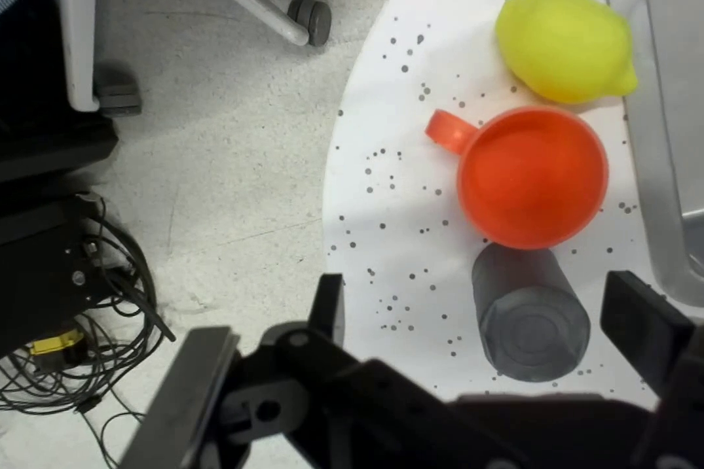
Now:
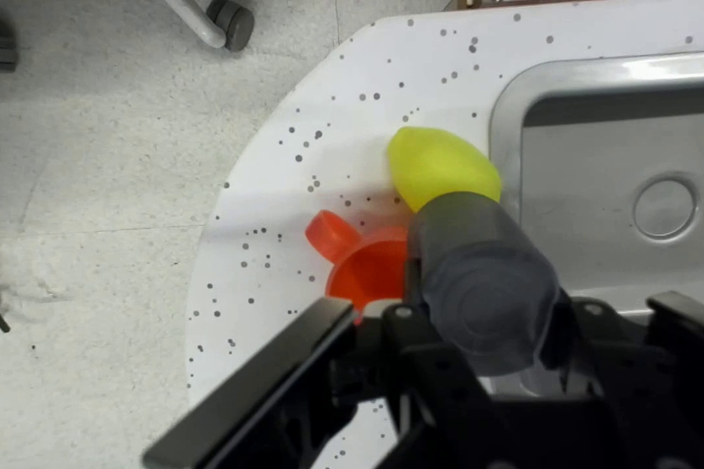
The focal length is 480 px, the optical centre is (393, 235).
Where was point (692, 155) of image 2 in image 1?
out of view
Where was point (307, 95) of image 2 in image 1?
[402, 0]
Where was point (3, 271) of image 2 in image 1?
[162, 290]
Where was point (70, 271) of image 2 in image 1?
[214, 282]
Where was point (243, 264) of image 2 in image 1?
[368, 192]
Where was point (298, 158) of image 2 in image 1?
[404, 69]
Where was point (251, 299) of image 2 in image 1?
[381, 227]
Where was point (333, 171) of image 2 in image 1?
[441, 73]
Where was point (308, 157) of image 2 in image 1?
[414, 65]
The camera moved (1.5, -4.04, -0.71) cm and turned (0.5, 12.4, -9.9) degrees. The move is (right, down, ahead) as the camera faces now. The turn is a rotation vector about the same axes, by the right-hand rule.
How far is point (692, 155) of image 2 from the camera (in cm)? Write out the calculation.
In image 1: out of view, so can't triangulate
Estimated depth ≈ 29.1 cm
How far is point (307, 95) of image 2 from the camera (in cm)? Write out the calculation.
In image 1: (402, 0)
Lens distortion: small
With the camera's turn undone = (402, 0) rotated by (-0.5, -12.4, 9.9) degrees = (338, -1)
Parallax in y = -1 - 95 = -96 px
Pixels from centre = -1 - 235 = -236 px
Depth = (focal length × move down - pixels from centre × move ahead) / parallax = (480 × (-4.04) - (-236) × (-0.71)) / (-96) = (-1939.2 - 167.56) / (-96) = -2106.76 / (-96) = 21.9 cm
